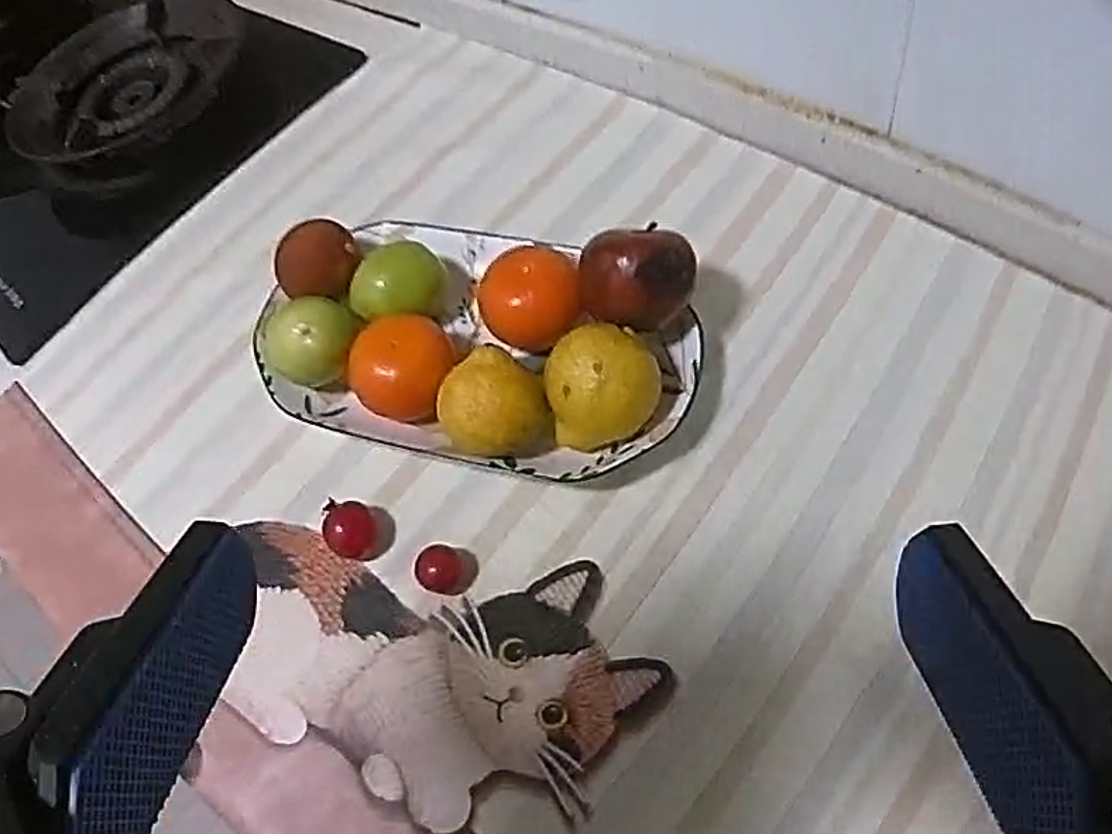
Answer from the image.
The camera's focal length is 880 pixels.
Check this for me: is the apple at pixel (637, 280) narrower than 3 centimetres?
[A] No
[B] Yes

[A]

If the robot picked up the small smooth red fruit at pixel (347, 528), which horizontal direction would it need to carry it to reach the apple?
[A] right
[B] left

[A]

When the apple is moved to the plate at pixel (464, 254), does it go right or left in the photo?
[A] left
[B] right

[A]

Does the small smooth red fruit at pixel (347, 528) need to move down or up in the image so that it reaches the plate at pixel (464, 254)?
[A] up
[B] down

[A]

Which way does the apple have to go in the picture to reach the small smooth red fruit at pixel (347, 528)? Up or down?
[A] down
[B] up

[A]

